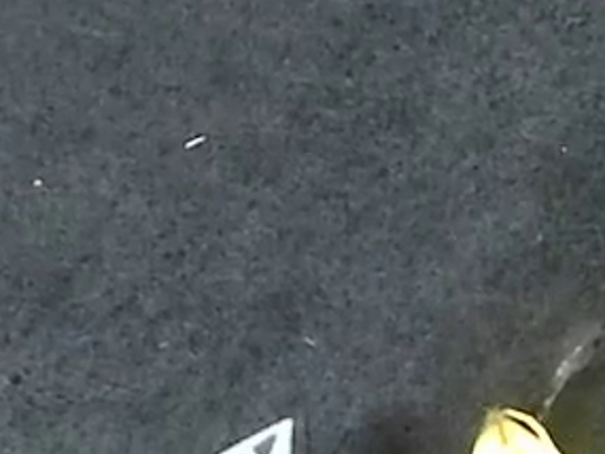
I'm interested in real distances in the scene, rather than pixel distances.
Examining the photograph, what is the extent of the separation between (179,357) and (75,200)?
29 mm

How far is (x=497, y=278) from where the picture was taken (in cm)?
14.0

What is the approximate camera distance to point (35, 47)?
0.504 feet

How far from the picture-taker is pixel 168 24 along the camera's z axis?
153 millimetres

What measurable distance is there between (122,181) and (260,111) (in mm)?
23

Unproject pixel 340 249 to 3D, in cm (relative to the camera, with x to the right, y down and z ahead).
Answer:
(0.6, 0.3, 14.3)

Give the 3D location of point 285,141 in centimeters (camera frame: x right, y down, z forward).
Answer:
(-0.3, -1.3, 14.7)

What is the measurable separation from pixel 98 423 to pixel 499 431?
5.7cm

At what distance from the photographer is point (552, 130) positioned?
0.14 meters

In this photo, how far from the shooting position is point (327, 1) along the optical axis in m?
0.15

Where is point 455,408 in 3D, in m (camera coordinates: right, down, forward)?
(0.022, 0.026, 0.136)

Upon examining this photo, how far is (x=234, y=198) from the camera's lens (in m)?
0.15

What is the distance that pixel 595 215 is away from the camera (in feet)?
0.46

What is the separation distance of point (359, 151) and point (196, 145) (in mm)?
25

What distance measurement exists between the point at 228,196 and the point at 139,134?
0.055 feet

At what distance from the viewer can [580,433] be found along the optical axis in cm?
13.4

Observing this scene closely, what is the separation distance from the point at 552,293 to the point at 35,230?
7.7 cm

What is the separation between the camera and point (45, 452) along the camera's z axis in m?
0.14
